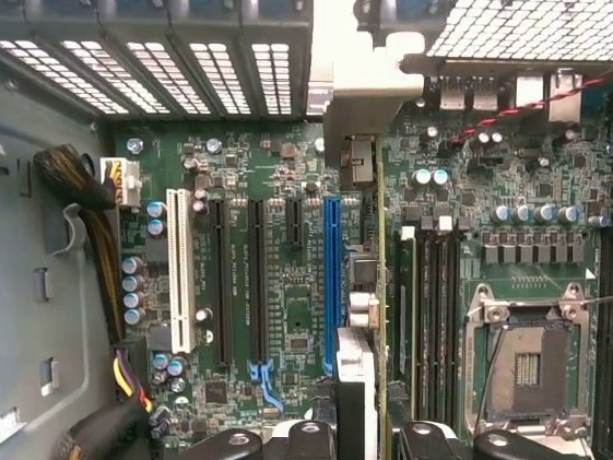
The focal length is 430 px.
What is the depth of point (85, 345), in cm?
21.0
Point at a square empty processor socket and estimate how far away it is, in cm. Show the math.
Location: (525, 370)
Endpoints: (526, 417), (531, 326)
Span in pixels = sqrt((531 - 526)**2 + (417 - 326)**2) = 91 px
Actual span ~ 5.5 cm
Depth = focal length * actual span / span in pixels = 430 * 5.5 / 91 = 26.0 cm
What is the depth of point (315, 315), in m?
0.244
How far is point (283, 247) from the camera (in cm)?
24.0
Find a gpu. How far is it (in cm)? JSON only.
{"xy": [356, 400], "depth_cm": 12.6}
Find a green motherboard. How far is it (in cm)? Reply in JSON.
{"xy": [296, 328], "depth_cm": 24.4}
